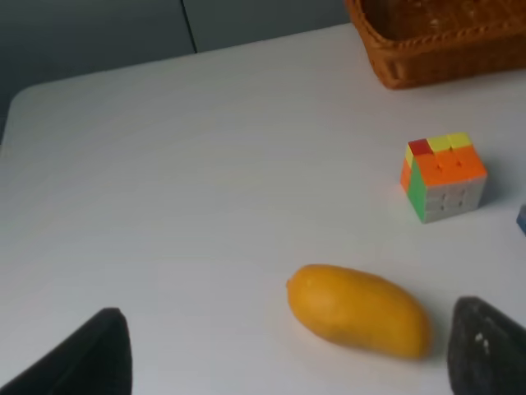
### Planning a pinch grasp: is the yellow-orange mango narrower than the 3.1 inches finger gap? True or false?
true

### Say the depth of the yellow-orange mango.
14.8 inches

### Length of the yellow-orange mango (longest side)?
4.5 inches

